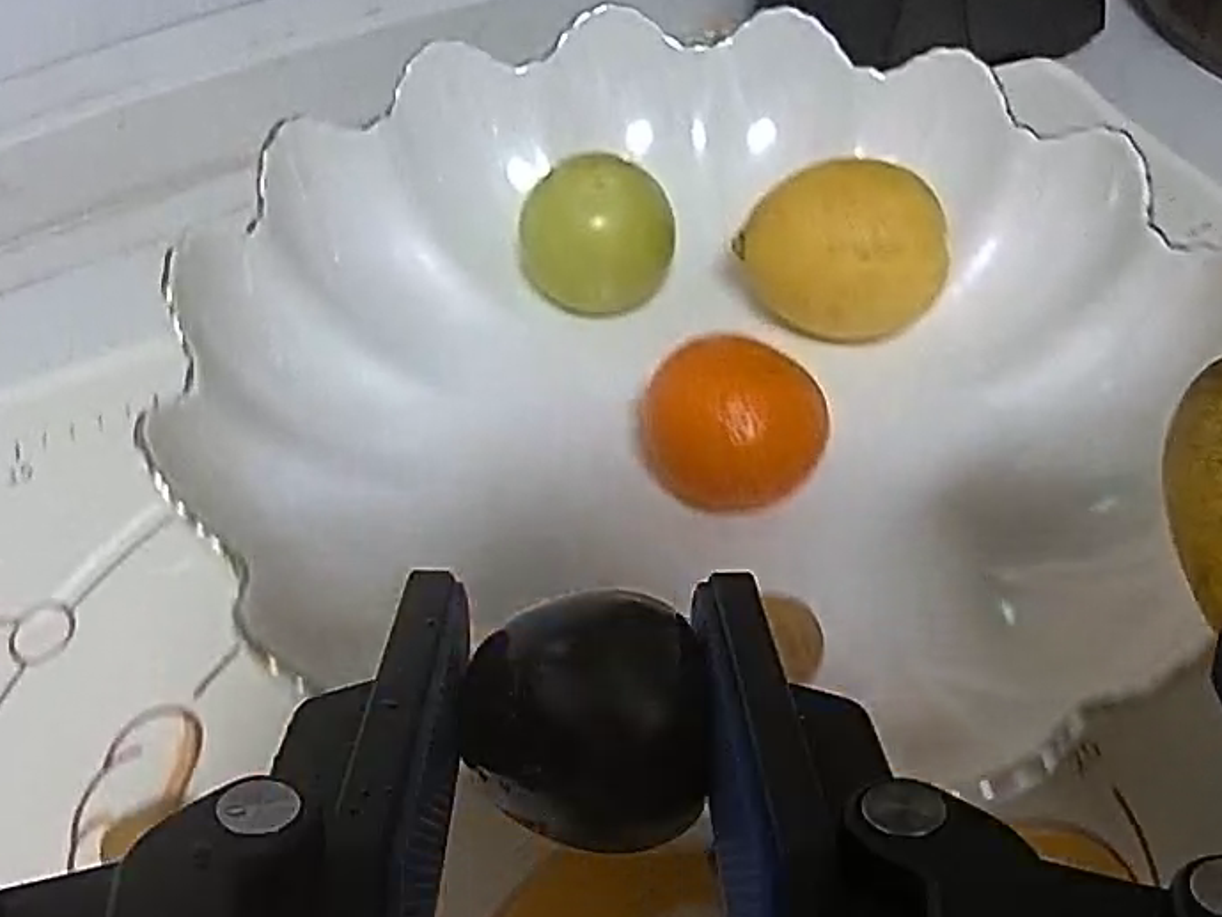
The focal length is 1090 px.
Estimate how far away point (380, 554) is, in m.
0.268
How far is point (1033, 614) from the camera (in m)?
0.249
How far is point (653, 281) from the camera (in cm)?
33.6
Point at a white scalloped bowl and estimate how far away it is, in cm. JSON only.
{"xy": [389, 407], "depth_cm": 31.0}
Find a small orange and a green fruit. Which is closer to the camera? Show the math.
Small orange: pixel (733, 414), depth ≈ 26.4 cm
Green fruit: pixel (595, 222), depth ≈ 32.1 cm
Compare the depths: 26.4 < 32.1
Closer: small orange
